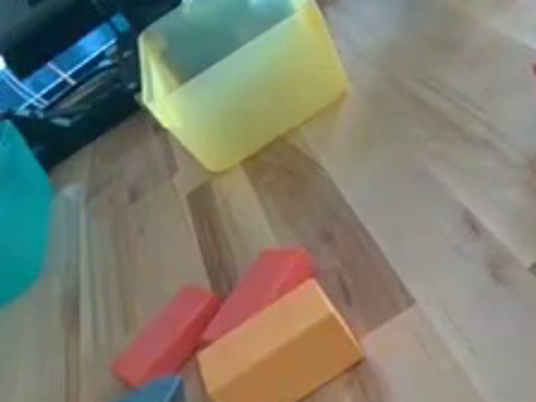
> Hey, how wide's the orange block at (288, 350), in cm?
Close to 3.9 cm.
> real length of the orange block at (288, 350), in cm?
6.1 cm or so.
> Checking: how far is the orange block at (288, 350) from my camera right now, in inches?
Maybe 12.3 in.
